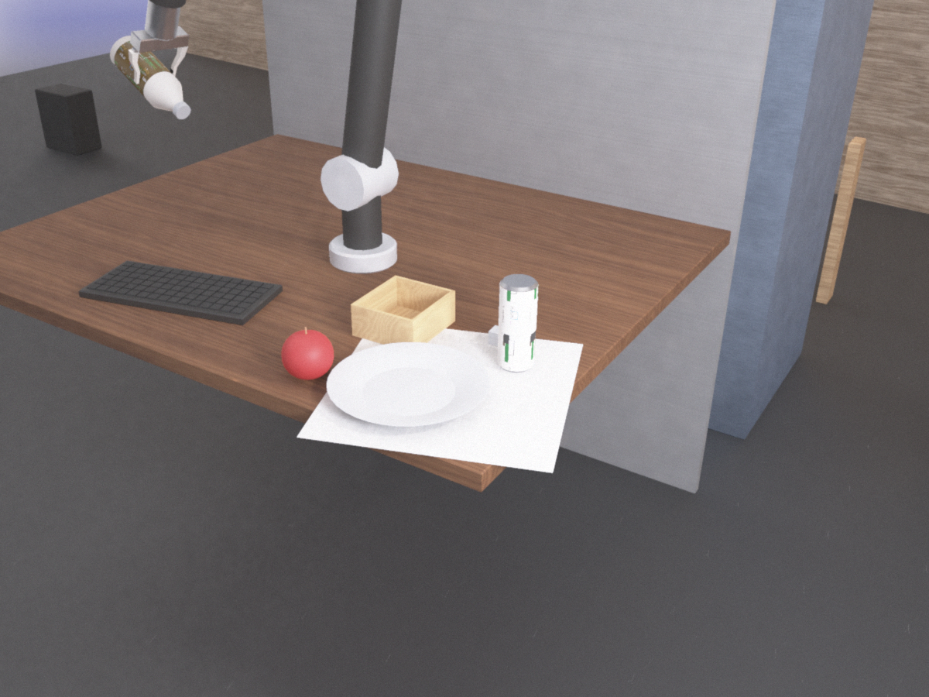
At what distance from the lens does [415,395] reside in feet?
4.280

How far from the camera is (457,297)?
62.25 inches

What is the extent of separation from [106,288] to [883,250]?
2.769m

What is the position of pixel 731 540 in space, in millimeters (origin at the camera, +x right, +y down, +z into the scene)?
(560, 404, 2011)

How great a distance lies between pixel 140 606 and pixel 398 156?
1113mm

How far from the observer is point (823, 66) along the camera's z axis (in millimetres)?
1981

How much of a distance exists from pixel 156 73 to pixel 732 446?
1.526 m

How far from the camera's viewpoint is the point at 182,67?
571.6 centimetres

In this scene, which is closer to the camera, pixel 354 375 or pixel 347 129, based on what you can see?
pixel 354 375

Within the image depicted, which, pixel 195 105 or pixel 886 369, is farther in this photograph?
pixel 195 105

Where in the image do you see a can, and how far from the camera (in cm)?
(517, 322), 132.5 cm

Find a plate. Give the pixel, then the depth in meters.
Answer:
(408, 384), 1.329 meters

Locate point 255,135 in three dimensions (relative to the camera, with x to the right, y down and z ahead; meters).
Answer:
(-0.983, -1.001, 4.517)

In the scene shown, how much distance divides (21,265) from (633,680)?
4.251 feet

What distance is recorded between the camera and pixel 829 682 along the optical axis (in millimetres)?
1683

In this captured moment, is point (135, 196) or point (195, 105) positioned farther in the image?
point (195, 105)

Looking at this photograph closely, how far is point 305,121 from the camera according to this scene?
7.606 feet

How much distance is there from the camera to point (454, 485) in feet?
7.108

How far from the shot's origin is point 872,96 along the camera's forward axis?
3674 mm
